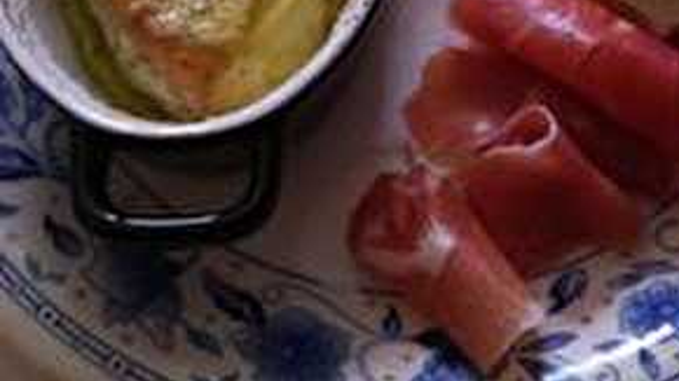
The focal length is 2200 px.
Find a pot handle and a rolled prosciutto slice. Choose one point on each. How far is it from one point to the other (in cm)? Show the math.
Pot handle: pixel (169, 220), depth ≈ 52.2 cm
Rolled prosciutto slice: pixel (612, 66), depth ≈ 56.9 cm
Offset in the image plane ≈ 11.4 cm
Depth offset = 56.9 - 52.2 = 4.7 cm
Distance = √(offset in the image plane² + depth offset²) = √(11.4² + 4.7²) = 12.3 cm
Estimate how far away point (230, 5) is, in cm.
55.7
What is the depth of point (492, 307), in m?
0.545
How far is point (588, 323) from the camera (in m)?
0.556
